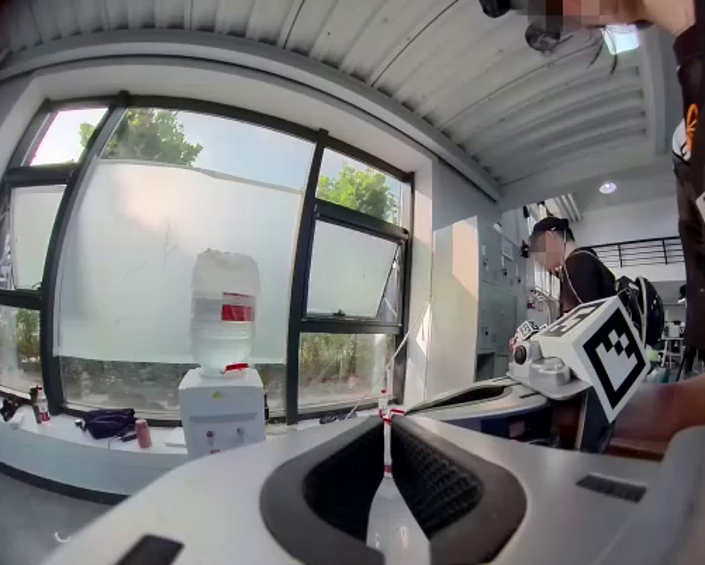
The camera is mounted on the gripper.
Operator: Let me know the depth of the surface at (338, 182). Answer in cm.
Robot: 174.1 centimeters
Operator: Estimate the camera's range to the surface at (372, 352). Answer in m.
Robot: 1.746 meters
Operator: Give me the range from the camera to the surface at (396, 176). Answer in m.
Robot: 2.005 meters
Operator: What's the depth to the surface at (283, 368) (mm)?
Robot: 1362 millimeters
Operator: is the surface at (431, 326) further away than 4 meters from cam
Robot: no
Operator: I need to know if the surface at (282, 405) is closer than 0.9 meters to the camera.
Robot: no
